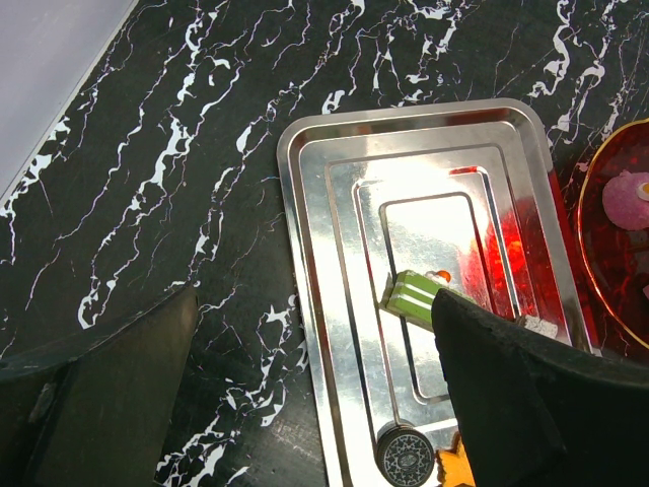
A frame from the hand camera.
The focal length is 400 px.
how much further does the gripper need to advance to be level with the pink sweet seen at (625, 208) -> 18.3 cm.
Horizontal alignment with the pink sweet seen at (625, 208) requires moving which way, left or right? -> Right.
